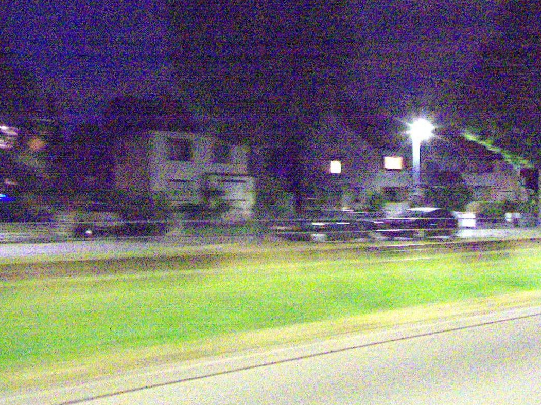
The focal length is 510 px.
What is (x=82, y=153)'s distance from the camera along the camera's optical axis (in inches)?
2702

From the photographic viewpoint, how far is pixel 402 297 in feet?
23.5

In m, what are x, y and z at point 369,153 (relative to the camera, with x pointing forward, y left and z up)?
(44.88, -8.29, 4.07)

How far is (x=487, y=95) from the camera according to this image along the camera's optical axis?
29.5m

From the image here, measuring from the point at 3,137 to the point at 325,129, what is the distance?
3397 centimetres

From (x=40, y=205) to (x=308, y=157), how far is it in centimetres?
3498

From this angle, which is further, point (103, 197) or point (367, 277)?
point (103, 197)

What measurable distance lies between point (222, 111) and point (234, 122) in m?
1.23

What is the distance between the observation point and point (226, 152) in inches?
1450

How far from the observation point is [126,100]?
76.6m

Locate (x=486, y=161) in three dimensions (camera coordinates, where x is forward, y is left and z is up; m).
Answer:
(53.37, -21.02, 3.91)

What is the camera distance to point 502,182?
179ft

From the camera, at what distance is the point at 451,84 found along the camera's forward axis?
33.0 meters

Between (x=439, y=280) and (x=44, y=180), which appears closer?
(x=439, y=280)

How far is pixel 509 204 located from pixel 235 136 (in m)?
33.7

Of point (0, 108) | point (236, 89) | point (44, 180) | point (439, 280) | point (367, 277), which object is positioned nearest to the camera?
point (367, 277)

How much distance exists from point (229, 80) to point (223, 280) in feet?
39.9

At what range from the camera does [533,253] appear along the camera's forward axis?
32.9 ft

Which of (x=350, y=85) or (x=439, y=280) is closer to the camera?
(x=439, y=280)

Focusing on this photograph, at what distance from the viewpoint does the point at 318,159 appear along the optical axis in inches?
1987

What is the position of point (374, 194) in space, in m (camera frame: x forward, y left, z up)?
(41.56, -8.10, 0.64)

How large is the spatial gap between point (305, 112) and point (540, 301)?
12912 millimetres

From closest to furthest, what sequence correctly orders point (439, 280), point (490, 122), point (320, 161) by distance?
point (439, 280) → point (490, 122) → point (320, 161)
